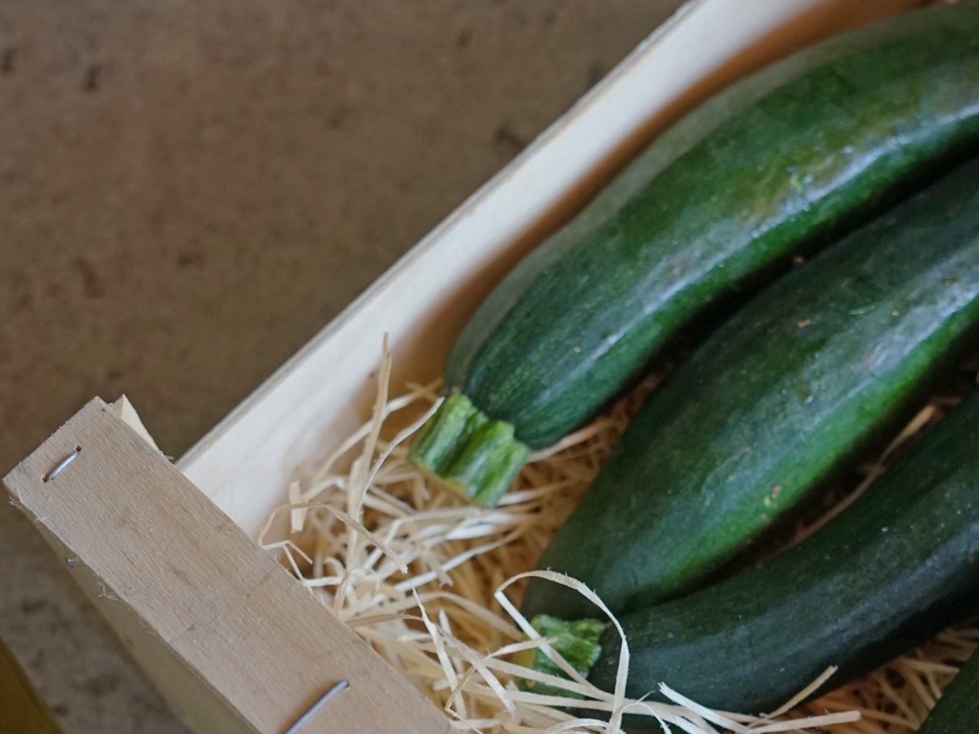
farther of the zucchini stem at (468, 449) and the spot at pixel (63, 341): The spot at pixel (63, 341)
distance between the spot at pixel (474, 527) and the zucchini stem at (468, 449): 19 millimeters
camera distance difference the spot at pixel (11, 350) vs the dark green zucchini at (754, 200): 99 millimeters
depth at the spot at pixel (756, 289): 641 millimeters
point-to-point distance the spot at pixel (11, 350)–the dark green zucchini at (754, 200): 222 millimeters
